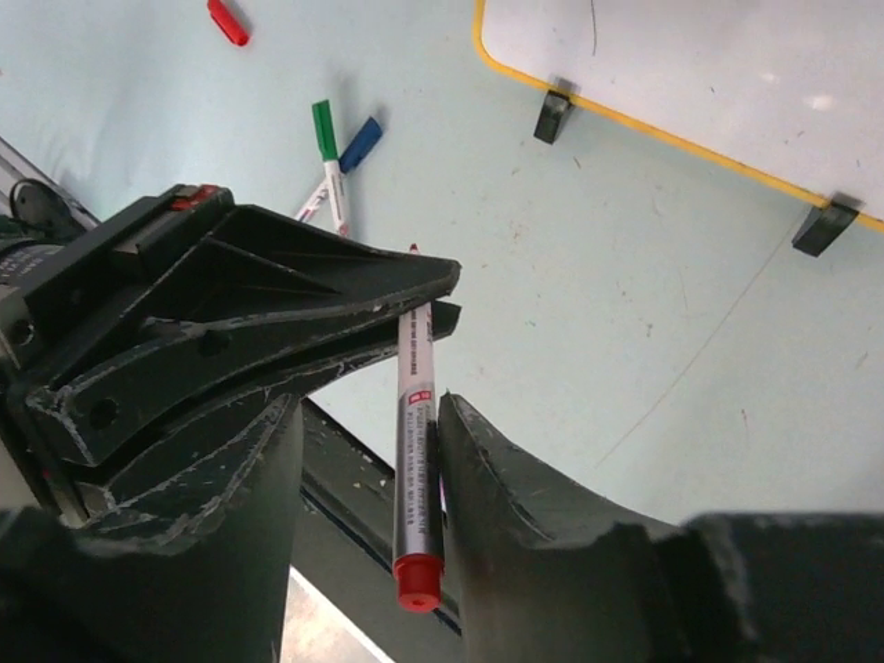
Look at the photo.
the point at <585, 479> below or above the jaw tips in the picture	below
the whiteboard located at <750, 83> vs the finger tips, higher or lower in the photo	higher
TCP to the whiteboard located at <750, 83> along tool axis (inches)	7.2
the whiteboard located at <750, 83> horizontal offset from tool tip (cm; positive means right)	+17.6
